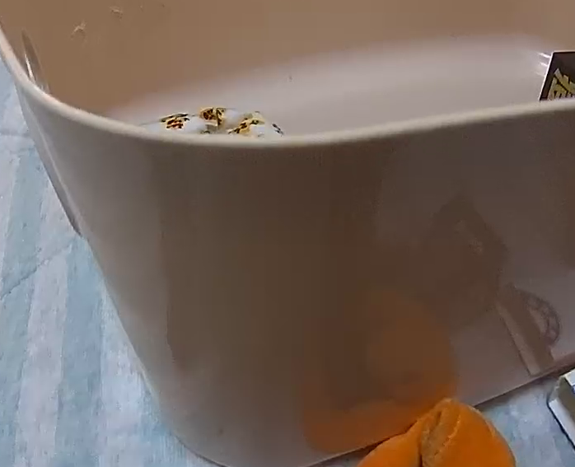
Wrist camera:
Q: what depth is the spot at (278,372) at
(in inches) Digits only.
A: 4.1
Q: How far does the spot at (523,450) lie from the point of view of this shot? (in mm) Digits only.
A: 160
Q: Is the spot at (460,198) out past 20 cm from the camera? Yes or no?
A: No.
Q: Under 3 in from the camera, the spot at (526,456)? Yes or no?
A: No.
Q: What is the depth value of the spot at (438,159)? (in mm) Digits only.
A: 74
